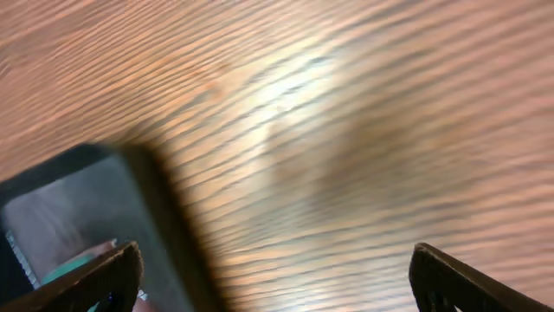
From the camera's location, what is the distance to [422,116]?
0.17 meters

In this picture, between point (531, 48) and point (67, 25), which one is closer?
point (531, 48)

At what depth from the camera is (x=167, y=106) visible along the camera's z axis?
206mm

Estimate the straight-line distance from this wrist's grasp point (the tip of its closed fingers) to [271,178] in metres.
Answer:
0.11

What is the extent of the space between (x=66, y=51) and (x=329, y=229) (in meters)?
0.24

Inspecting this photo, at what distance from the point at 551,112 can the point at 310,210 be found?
0.15 m

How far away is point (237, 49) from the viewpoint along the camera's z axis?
18.9 centimetres

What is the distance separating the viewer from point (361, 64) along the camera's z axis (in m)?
0.18

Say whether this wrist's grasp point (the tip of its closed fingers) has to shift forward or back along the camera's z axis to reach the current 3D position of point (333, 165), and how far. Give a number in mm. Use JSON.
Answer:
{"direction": "forward", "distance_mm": 96}

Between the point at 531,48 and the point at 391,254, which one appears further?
the point at 391,254

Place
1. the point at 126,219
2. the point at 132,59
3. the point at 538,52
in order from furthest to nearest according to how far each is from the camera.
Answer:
the point at 126,219 → the point at 132,59 → the point at 538,52

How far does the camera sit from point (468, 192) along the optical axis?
0.18 m

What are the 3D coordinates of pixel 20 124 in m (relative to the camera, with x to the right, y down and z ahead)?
(-0.216, -0.026, 0.236)

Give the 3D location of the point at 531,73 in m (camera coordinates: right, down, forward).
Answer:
(0.147, -0.047, 0.159)

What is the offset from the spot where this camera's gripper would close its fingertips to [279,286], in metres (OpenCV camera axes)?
(0.004, 0.067, 0.122)

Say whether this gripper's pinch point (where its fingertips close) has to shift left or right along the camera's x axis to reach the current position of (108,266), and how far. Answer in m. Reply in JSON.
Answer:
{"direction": "left", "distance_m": 0.046}

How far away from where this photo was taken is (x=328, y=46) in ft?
0.58

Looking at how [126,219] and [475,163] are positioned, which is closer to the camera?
[475,163]

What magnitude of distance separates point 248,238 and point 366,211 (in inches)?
3.54

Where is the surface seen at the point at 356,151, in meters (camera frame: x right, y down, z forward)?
(0.054, -0.002, 0.186)

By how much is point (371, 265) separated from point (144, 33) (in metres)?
0.23

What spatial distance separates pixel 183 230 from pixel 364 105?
0.16m

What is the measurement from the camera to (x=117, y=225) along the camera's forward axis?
0.23m

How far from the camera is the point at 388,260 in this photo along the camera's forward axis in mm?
196

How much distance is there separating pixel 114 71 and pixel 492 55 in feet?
0.82

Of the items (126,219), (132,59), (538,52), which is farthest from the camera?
(126,219)

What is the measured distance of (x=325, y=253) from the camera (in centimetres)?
20.4
